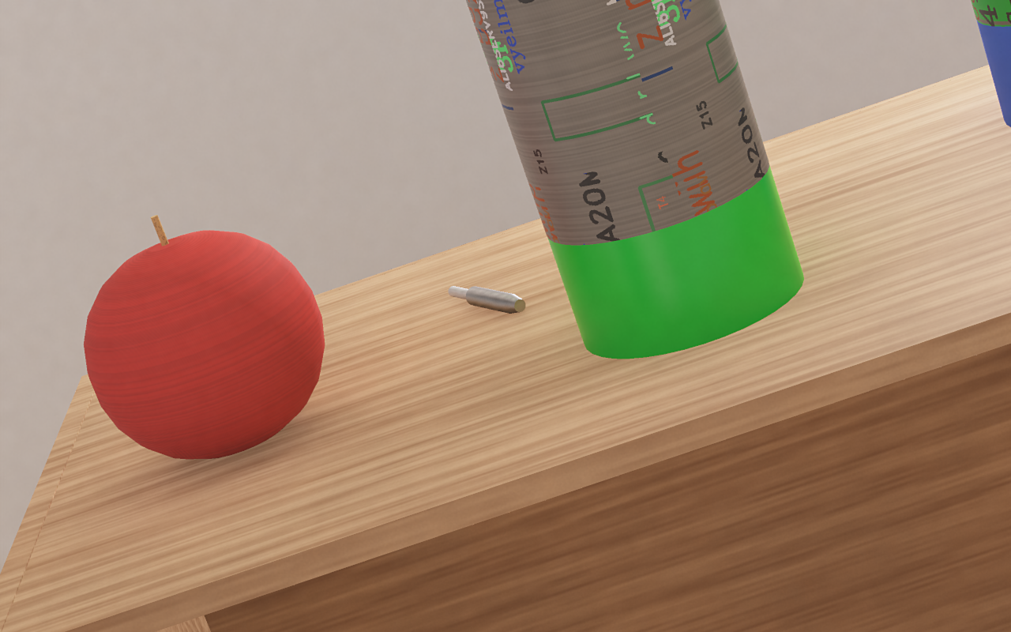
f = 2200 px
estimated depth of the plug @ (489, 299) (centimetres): 79.7
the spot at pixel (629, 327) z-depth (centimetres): 69.7
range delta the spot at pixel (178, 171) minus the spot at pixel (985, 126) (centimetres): 404.9
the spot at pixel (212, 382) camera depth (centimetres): 70.6
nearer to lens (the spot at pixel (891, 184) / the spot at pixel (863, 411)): spot at pixel (891, 184)
